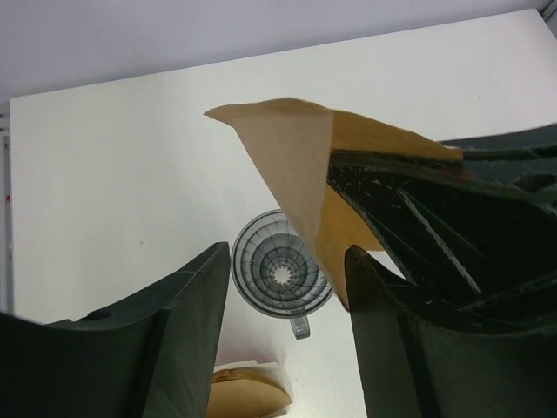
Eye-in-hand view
From the lens, the surface at (52, 125) is about 59.1 centimetres away.
Looking through the camera, the surface at (87, 163) is about 57.2 centimetres away.
The distance of the surface at (218, 300) from the surface at (52, 125) is about 62.6 centimetres.
Between the surface at (526, 300) and the surface at (69, 144), the object deeper in the scene is the surface at (69, 144).
From the viewpoint of this photo, the surface at (89, 238) is 52.9 centimetres away.
